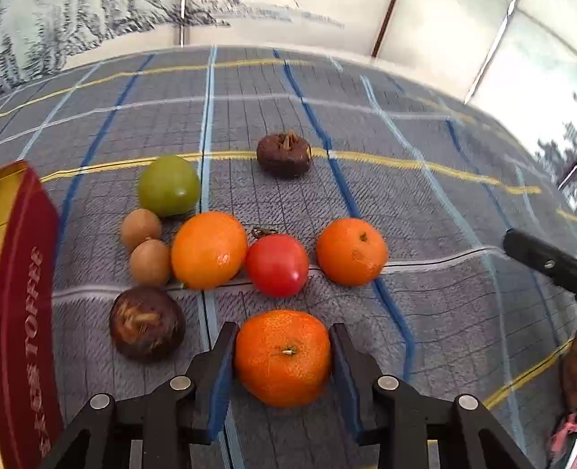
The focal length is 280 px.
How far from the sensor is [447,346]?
13.8 centimetres

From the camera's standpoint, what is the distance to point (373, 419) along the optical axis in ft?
0.200

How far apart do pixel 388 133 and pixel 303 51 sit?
0.977 feet

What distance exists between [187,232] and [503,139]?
627 millimetres

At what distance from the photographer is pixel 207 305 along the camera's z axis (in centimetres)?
13.2

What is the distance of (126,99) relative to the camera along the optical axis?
0.812 ft

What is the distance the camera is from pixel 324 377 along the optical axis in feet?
0.306

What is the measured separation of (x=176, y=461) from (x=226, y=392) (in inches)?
1.56

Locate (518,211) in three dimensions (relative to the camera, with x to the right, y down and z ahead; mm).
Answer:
(289, -38, 260)

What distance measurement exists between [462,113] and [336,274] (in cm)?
51.5

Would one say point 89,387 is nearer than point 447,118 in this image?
Yes

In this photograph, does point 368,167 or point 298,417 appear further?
point 368,167

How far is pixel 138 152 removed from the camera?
0.633 ft

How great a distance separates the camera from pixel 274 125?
0.241 metres

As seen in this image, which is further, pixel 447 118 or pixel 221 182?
pixel 447 118

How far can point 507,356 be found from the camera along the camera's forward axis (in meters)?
0.139

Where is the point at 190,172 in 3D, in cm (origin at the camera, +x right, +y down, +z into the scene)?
(-5.6, -3.6, 14.9)
